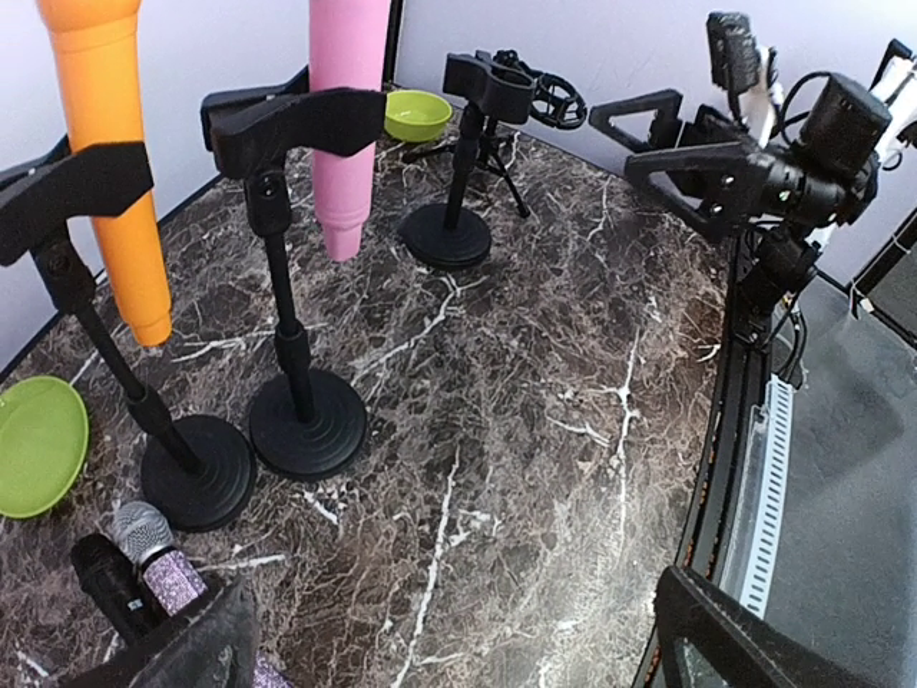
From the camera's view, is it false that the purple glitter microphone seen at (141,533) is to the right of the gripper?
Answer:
Yes.
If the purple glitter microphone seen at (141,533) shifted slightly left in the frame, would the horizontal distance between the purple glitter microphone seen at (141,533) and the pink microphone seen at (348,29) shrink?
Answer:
No.
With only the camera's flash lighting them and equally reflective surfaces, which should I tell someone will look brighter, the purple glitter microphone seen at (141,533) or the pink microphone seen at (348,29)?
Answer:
The pink microphone.
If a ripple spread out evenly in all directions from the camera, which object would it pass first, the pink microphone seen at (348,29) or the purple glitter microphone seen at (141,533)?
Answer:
The pink microphone.
